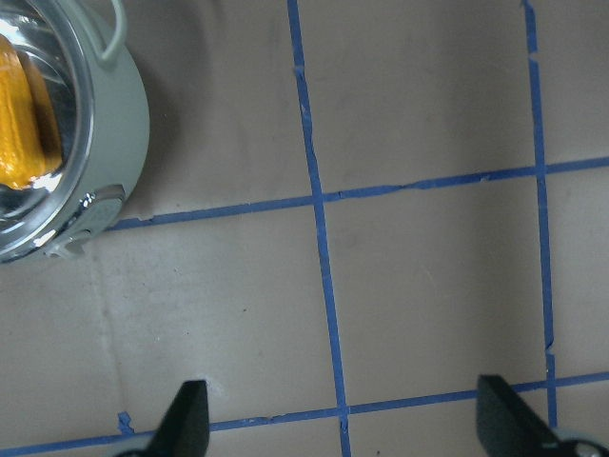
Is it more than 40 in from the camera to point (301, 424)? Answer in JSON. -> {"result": false}
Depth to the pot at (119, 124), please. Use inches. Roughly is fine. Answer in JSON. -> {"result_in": 14}
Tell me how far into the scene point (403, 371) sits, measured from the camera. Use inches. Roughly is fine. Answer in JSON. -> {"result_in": 19}
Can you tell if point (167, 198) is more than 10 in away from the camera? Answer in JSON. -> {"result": true}
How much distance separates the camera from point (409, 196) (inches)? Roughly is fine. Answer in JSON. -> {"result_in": 18}
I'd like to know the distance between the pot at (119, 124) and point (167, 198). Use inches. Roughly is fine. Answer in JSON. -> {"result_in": 5}
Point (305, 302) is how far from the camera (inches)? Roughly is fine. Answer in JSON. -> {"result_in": 19}
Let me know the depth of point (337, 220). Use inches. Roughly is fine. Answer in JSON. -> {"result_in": 18}
